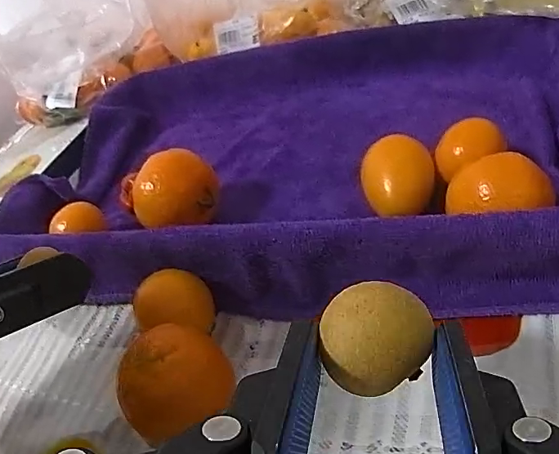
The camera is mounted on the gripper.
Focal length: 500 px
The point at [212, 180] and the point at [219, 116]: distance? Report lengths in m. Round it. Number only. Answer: 0.13
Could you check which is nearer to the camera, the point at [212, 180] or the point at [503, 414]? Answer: point at [503, 414]
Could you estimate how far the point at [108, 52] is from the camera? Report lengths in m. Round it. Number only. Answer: 0.37
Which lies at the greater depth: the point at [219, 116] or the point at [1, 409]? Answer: point at [219, 116]
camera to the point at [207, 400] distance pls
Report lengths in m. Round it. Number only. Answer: 0.16
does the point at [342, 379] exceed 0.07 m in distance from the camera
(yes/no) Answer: yes
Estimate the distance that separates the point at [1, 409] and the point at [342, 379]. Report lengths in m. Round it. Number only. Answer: 0.19
